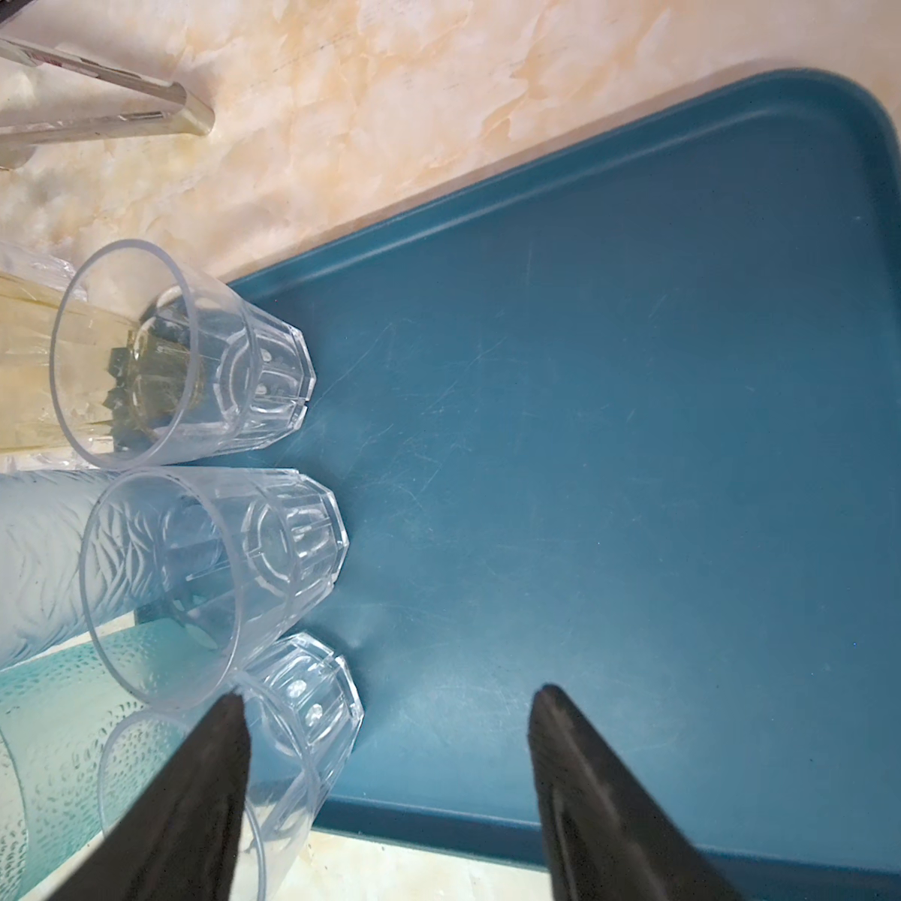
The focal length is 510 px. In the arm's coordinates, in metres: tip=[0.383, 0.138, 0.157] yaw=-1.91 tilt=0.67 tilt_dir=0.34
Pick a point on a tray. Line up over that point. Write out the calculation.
Tray: pixel (701, 468)
Where the gripper would land: (524, 563)
Error right in the picture ≈ 0.067 m
Error up in the picture ≈ 0.038 m
Picture right, in the arm's axes = (cos(yaw), sin(yaw)) = (cos(-1.91), sin(-1.91)) = (-0.333, -0.943)
Picture up, in the arm's axes = (-sin(yaw), cos(yaw)) = (0.943, -0.333)
Move = error right × picture right + error up × picture up = 0.067 × (-0.333, -0.943) + 0.038 × (0.943, -0.333) = (0.014, -0.076) m
Target = tip + move = (0.383, 0.138) + (0.014, -0.076) = (0.397, 0.062) m
Distance to move = √(0.014² + (-0.076)²) = 0.077 m
Lined up already (within 0.02 m)? 0.077 ≥ 0.02, so no
